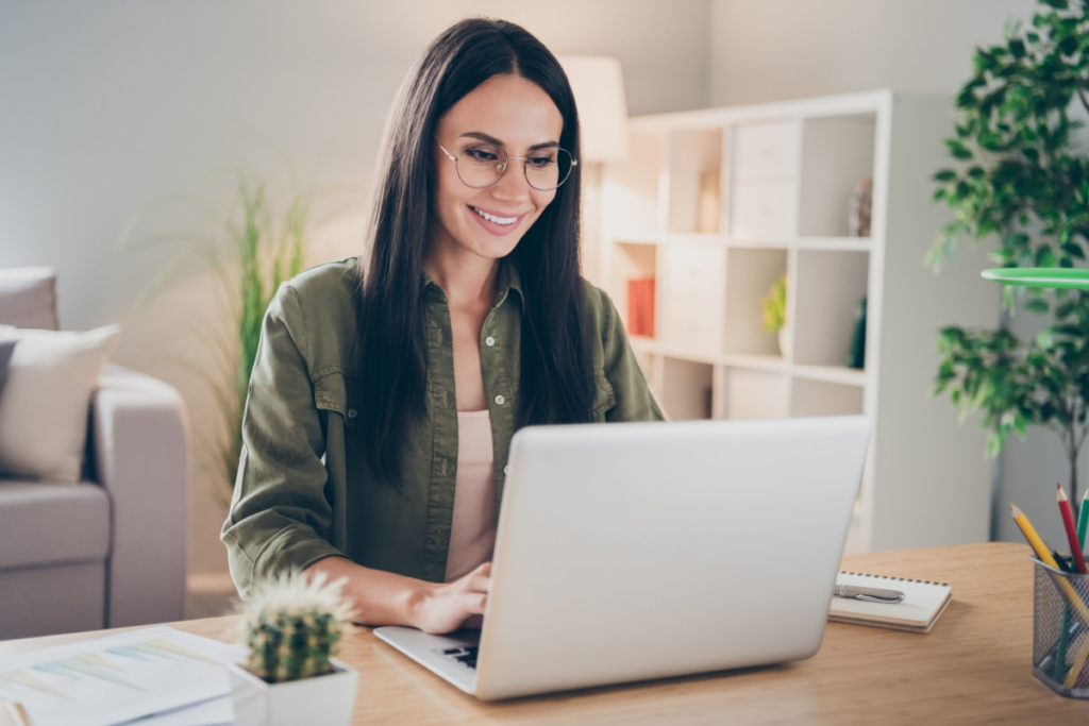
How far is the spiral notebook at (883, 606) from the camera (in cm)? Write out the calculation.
Edges: (833, 595), (944, 609)
Physical size parallel to the image plane ≈ 11.6 cm
Size in the image = √((944 - 833)² + (609 - 595)²) = 112 px
Focal length ≈ 1120 px
Distance from the camera = focal length × physical size / size in the image = 1120 × 11.6 / 112 = 116.0 cm
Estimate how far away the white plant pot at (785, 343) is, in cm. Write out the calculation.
Edges: (784, 324), (784, 358)
Physical size parallel to the image plane ≈ 10.2 cm
Size in the image = 358 - 324 = 34 px
Distance from the camera = focal length × physical size / size in the image = 1120 × 10.2 / 34 = 336.0 cm
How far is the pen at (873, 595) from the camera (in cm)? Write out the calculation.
Edges: (833, 590), (904, 597)
Physical size parallel to the image plane ≈ 7.7 cm
Size in the image = √((904 - 833)² + (597 - 590)²) = 71 px
Distance from the camera = focal length × physical size / size in the image = 1120 × 7.7 / 71 = 121.5 cm
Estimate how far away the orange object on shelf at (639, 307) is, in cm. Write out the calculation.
Edges: (642, 278), (641, 336)
Physical size parallel to the image plane ≈ 21.0 cm
Size in the image = √((642 - 641)² + (336 - 278)²) = 58 px
Distance from the camera = focal length × physical size / size in the image = 1120 × 21.0 / 58 = 405.5 cm
